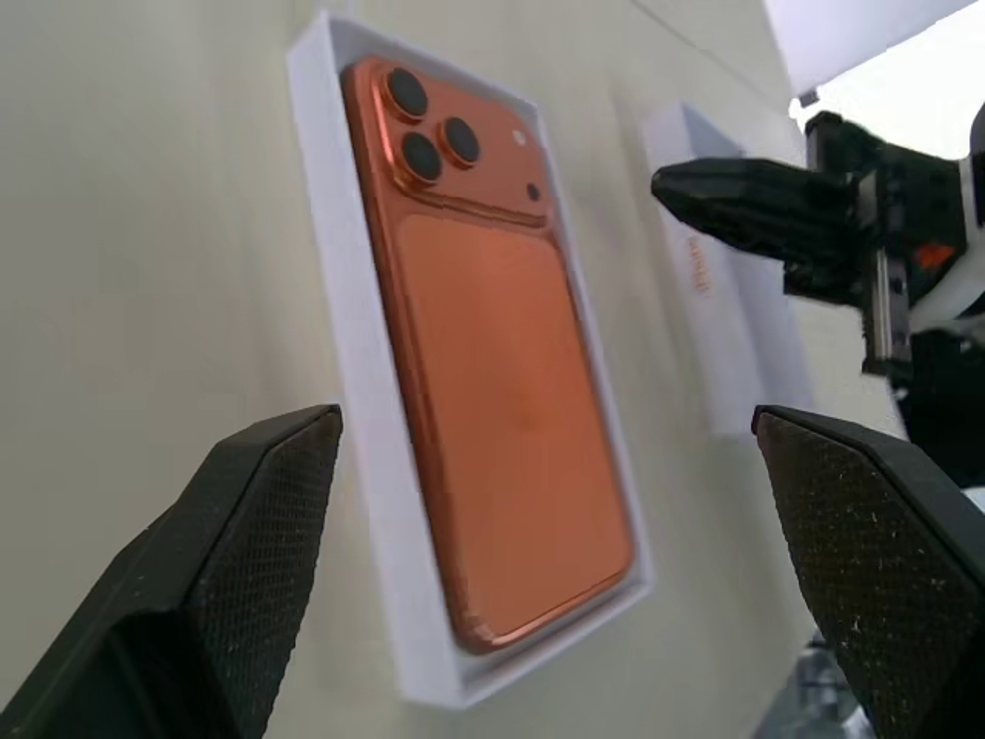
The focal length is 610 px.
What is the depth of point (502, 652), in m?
0.148
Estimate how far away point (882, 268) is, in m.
0.220
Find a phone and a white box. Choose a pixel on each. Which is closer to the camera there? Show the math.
Phone: pixel (525, 504), depth ~ 16.3 cm
White box: pixel (436, 673), depth ~ 13.5 cm
Comparison: 13.5 < 16.3
Answer: white box
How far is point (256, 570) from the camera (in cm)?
6.8
